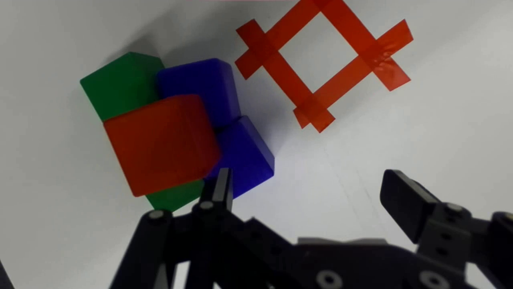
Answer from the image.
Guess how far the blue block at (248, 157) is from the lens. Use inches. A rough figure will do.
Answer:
8
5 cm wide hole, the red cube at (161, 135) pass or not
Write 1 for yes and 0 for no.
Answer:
0
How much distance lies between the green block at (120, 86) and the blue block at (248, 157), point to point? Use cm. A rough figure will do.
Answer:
11
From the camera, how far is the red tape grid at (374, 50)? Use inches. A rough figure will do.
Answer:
9
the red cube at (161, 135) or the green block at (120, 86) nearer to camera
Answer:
red cube
